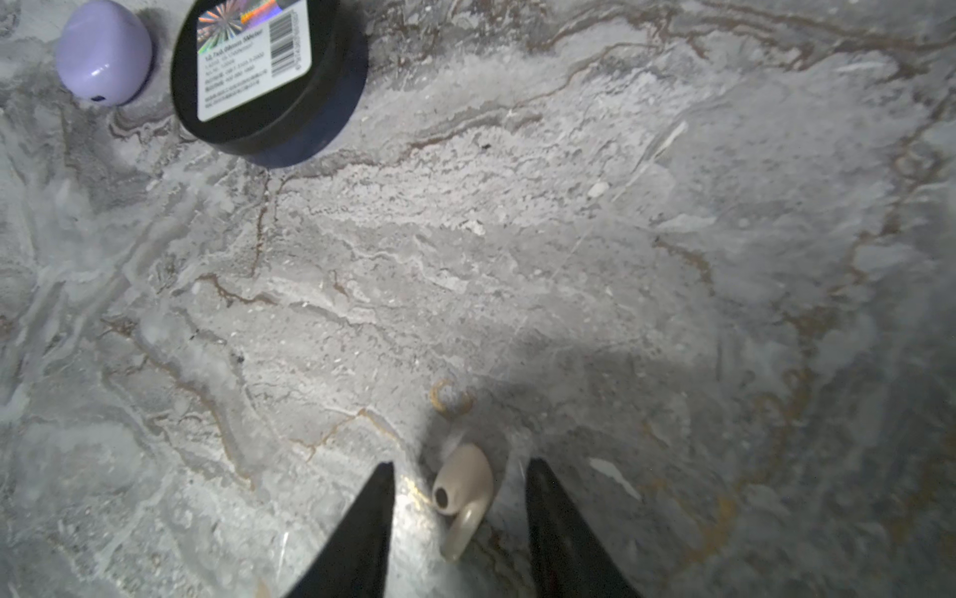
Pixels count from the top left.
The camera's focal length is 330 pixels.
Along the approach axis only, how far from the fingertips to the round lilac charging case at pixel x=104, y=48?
138 millimetres.
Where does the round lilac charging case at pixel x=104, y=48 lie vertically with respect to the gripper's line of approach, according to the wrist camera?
Up by 116 millimetres.
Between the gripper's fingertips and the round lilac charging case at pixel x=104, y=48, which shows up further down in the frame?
The gripper's fingertips are further down in the frame.
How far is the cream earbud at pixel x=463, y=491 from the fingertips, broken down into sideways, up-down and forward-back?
Left by 1 millimetre, then down by 2 millimetres, then back by 1 millimetre.
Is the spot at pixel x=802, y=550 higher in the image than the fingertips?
No.
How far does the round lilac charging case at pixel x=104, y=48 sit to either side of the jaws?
Left by 183 millimetres.
